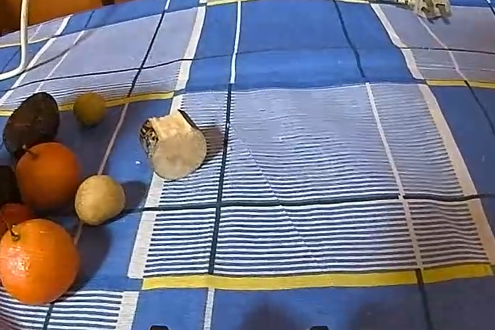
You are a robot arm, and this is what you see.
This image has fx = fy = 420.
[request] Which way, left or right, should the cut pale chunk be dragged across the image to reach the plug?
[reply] right
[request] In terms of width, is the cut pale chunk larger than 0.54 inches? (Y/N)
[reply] Y
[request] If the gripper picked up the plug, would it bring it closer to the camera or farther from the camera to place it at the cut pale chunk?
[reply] closer
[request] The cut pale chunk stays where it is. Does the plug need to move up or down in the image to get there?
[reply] down
